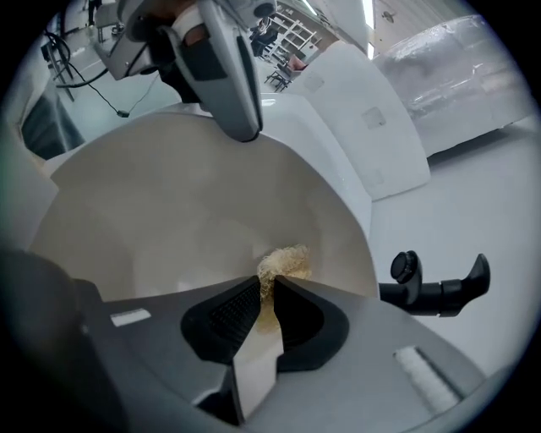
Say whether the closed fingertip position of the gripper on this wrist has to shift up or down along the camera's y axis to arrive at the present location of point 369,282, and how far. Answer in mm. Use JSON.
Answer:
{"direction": "down", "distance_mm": 20}

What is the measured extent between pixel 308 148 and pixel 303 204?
0.174 m

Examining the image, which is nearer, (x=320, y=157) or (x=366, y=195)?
(x=320, y=157)

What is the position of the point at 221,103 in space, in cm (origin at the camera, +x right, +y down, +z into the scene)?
(-3.0, -6.9, 6.4)

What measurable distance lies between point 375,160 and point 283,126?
32.0 cm

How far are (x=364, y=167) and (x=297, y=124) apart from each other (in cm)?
27.1

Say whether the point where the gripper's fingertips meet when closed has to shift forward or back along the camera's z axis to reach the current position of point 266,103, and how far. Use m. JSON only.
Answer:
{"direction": "forward", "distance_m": 0.093}

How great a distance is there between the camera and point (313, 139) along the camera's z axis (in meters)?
0.265

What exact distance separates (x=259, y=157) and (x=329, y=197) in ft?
0.258

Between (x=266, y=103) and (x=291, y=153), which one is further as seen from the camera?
(x=266, y=103)

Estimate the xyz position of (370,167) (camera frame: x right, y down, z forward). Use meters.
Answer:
(0.329, -0.141, 0.332)

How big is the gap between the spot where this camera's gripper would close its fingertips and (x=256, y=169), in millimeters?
95

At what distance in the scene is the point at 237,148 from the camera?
10.7 centimetres

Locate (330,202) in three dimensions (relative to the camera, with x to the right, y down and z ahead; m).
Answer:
(0.063, -0.009, 0.121)

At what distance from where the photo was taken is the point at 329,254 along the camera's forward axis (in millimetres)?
130

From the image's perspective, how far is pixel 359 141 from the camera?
0.310 meters

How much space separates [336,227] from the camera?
12.3 centimetres

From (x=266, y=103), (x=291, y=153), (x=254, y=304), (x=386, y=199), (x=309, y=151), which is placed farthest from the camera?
(x=386, y=199)

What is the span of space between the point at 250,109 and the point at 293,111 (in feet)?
0.825

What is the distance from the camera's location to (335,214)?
0.400 ft

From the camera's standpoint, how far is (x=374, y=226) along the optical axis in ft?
1.001

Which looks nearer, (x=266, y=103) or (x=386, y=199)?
(x=266, y=103)

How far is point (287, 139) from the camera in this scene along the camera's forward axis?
0.213 meters

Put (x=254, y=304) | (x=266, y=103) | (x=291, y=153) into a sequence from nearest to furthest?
(x=254, y=304), (x=291, y=153), (x=266, y=103)

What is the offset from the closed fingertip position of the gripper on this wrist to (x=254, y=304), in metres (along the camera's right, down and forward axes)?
(-0.004, 0.025, -0.014)

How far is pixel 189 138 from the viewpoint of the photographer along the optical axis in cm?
9.0
